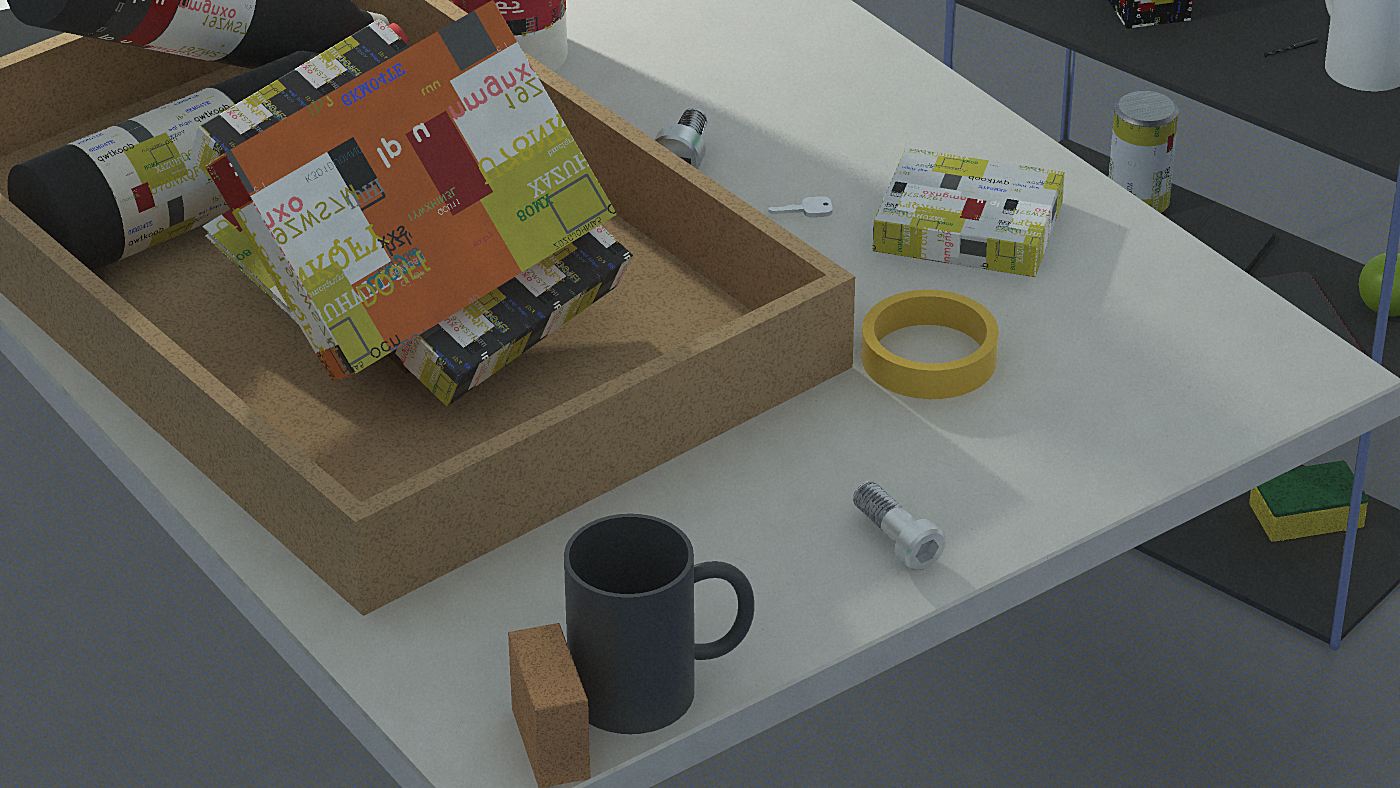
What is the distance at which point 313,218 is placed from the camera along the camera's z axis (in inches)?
86.10

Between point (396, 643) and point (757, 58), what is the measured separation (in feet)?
2.326

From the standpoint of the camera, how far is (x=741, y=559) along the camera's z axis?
2.144 meters

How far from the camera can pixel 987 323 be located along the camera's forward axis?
230.1 cm

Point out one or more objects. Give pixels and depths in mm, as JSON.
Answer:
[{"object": "mug", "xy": [640, 619], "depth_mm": 1964}]

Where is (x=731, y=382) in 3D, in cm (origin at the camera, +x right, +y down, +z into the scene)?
(2.1, -0.7, 222.6)

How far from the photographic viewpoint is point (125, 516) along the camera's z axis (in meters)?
3.665

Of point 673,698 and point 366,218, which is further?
point 366,218

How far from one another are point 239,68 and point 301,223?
449mm

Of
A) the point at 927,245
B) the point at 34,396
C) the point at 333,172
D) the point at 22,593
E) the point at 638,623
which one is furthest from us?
the point at 34,396

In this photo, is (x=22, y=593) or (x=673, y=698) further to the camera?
(x=22, y=593)

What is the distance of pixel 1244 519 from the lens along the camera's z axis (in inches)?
143.36

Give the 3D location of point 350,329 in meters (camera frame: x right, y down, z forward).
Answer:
(-0.224, -0.041, 2.189)

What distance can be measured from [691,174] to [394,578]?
1.334ft

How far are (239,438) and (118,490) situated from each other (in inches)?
62.74

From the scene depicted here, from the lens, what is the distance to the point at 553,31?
8.465ft

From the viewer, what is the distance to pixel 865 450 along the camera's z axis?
7.319 feet

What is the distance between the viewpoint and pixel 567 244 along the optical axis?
224.8 cm
